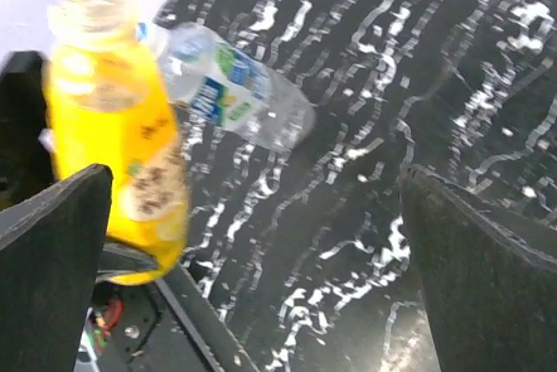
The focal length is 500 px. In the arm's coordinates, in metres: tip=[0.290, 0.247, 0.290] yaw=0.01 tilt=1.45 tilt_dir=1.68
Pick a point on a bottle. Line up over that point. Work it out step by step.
Bottle: pixel (111, 115)
Where the gripper would land: (518, 303)
Gap right in the picture ≈ -0.070 m
Gap up in the picture ≈ 0.044 m
Picture right, in the arm's axes = (cos(yaw), sin(yaw)) = (cos(0.01), sin(0.01)) = (1.000, 0.010)
Picture up, in the arm's axes = (-sin(yaw), cos(yaw)) = (-0.010, 1.000)
Move = gap right × picture right + gap up × picture up = -0.070 × (1.000, 0.010) + 0.044 × (-0.010, 1.000) = (-0.070, 0.043) m
New position = tip + move = (0.290, 0.247) + (-0.070, 0.043) = (0.220, 0.290) m
Length of the move = √((-0.070)² + 0.043²) = 0.082 m
Lined up before the move (within 0.02 m)? 0.082 ≥ 0.02, so no
